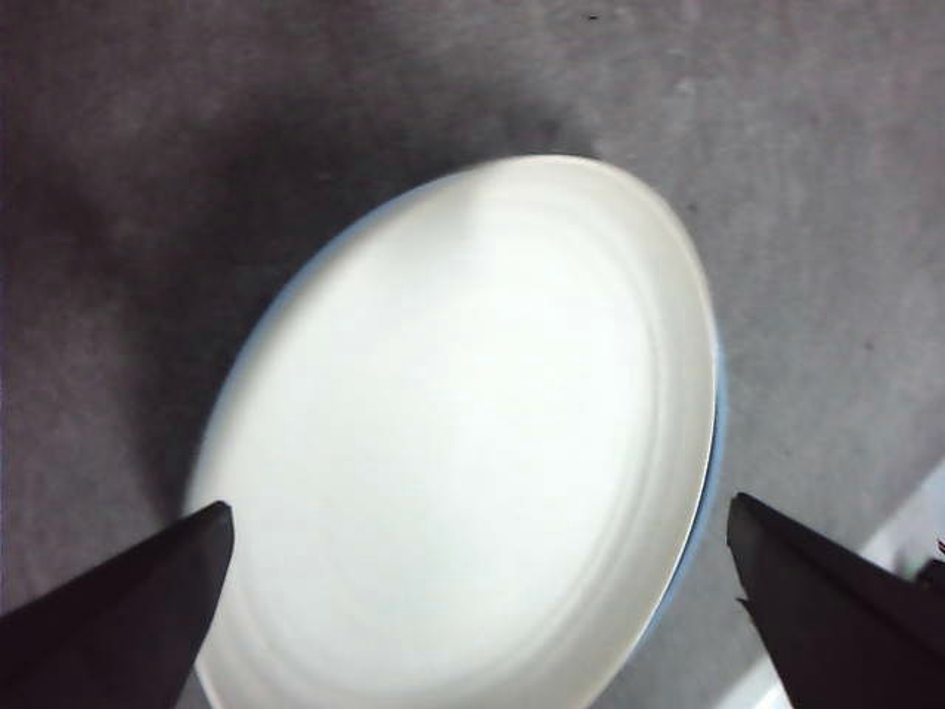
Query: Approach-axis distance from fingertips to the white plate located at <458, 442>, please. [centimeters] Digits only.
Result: 9.9
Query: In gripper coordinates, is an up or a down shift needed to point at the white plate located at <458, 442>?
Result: down
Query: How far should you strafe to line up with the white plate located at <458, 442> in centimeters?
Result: left by 1.0
